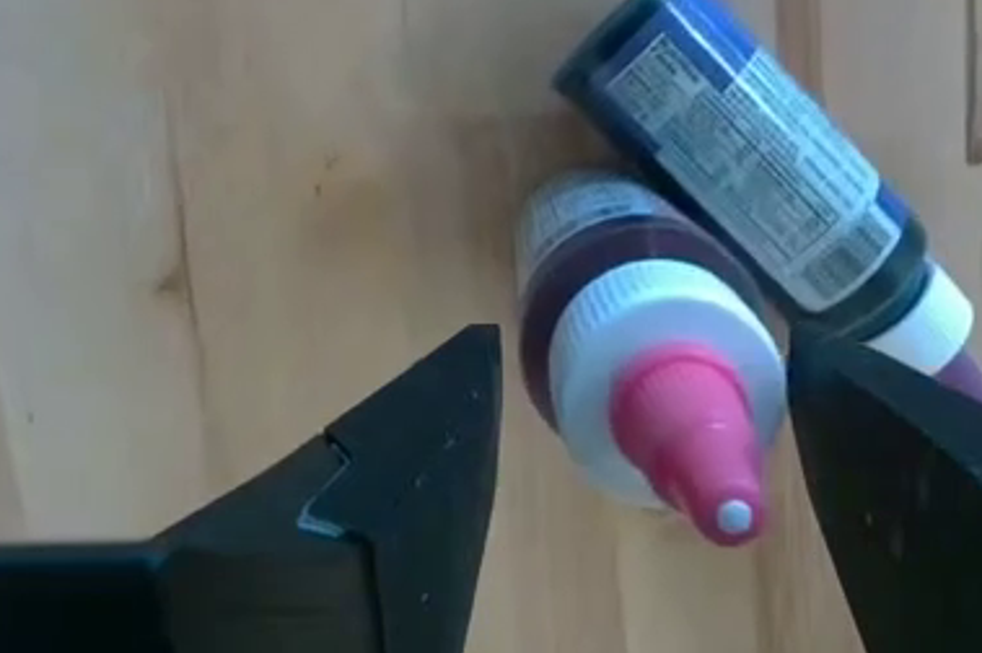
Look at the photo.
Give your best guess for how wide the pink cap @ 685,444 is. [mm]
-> 12 millimetres
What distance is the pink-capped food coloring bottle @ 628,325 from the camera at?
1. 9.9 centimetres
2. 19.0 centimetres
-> 1.
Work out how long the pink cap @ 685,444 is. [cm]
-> 2.2 centimetres
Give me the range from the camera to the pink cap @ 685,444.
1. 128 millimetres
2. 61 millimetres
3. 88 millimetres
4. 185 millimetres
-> 3.
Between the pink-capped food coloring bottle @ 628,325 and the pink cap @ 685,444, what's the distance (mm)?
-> 17 millimetres
